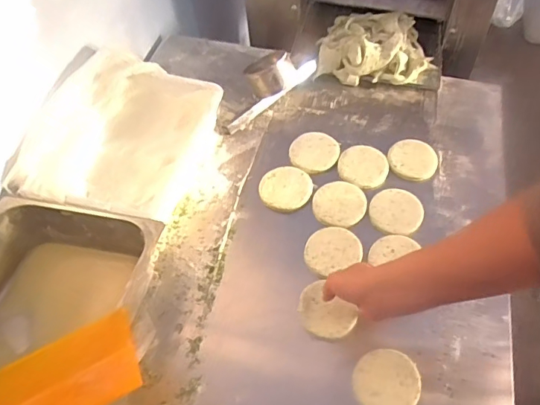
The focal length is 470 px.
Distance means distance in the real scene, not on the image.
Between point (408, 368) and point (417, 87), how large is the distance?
2.050 ft

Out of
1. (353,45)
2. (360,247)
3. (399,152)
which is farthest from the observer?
(353,45)

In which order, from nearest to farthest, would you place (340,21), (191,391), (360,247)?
(191,391)
(360,247)
(340,21)

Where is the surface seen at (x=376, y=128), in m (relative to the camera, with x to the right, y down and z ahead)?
(0.223, -0.155, 0.955)

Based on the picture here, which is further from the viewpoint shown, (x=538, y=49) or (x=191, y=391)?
(x=538, y=49)

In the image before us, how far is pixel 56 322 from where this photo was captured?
822 millimetres

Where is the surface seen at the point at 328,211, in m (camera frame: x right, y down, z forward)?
(0.107, 0.015, 0.833)

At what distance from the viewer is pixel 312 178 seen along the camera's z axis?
891 millimetres

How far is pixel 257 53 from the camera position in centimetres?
113.8

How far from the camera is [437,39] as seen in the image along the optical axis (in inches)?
45.20

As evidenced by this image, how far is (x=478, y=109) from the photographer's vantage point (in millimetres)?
977

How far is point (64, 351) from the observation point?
24.15 inches

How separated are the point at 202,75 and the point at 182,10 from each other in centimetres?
56.2

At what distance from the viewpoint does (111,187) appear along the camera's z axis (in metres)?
1.041

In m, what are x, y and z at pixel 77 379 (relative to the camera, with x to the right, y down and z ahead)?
(-0.228, 0.214, 0.606)

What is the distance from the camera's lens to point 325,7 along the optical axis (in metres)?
1.198

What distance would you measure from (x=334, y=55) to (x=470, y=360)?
694 mm

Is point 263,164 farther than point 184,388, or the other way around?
point 263,164

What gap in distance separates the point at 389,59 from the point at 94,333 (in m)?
0.776

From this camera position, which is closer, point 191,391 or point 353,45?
point 191,391

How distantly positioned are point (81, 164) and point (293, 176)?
1.495ft

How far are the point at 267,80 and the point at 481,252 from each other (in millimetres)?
617

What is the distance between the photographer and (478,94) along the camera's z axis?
0.997m
